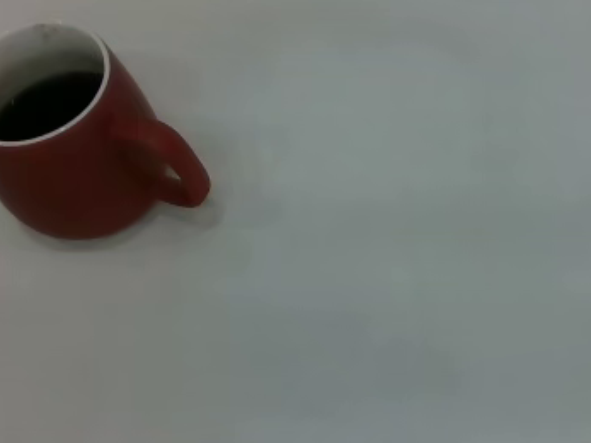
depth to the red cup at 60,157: 518 mm
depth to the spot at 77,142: 514 mm
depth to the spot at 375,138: 586 mm
